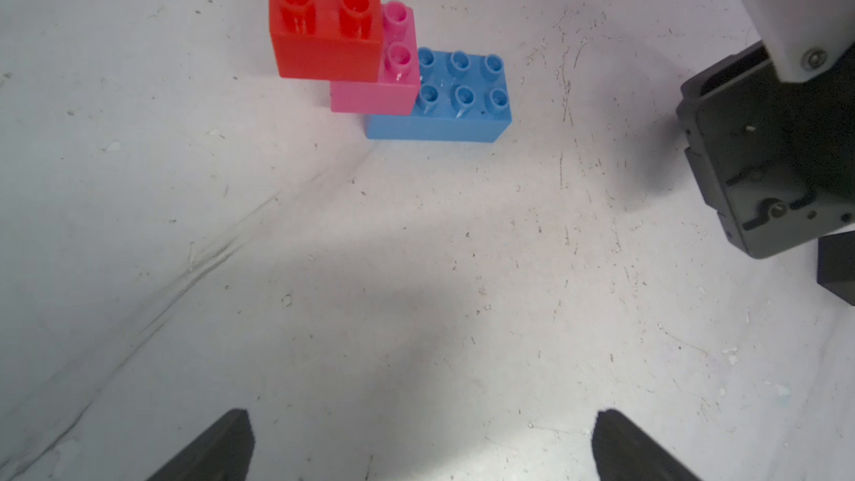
Prompt: In end-effector terms, how much left/right and up/down until the tool tip points at the pink brick at column 389, row 95 (mm)? No need to be exact. Say it as you would aloud.
Response: Left fourteen millimetres / up seventy-two millimetres

Prompt: Please give the horizontal and the vertical move that line up the jaws with the light-blue brick at column 461, row 110. In mm, please. No need to be exact. Say it as you would aloud.
Response: Right fourteen millimetres / up sixty-four millimetres

Prompt: Along the gripper's pointing direction, would the light-blue brick at column 461, row 110 lie beyond a 60 millimetres advance? Answer yes or no.
Response: Yes

